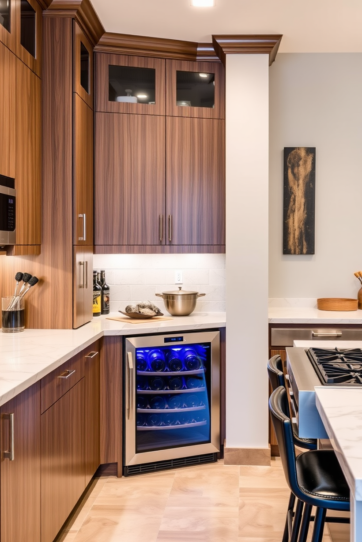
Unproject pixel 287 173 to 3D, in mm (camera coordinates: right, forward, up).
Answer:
(787, 3985, 719)

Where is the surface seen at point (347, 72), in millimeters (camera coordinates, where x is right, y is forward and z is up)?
(1234, 3992, 1471)

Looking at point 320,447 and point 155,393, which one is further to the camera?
point 155,393

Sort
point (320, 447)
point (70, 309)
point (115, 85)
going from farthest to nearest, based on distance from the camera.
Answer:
point (115, 85) > point (70, 309) > point (320, 447)

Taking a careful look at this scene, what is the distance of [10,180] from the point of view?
256 cm

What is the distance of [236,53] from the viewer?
11.6ft

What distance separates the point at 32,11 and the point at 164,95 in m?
1.07

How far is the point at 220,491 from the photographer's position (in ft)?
10.1

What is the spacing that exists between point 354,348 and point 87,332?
56.5 inches

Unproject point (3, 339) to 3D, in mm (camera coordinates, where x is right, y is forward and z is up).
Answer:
(-888, 2677, -344)

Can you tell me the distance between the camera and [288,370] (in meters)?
2.10

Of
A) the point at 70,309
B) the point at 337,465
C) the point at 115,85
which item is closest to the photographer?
the point at 337,465

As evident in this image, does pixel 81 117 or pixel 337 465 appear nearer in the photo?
pixel 337 465

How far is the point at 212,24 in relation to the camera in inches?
131

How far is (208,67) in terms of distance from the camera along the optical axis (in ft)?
12.2

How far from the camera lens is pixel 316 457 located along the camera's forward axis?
1.84 m

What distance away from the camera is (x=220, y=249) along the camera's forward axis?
372 centimetres

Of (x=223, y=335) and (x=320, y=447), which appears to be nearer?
(x=320, y=447)

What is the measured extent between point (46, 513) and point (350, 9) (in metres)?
3.13

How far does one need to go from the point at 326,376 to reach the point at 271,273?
7.44 ft

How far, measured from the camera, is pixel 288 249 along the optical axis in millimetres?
3987

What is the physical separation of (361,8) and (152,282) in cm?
222

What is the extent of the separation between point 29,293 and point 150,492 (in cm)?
134
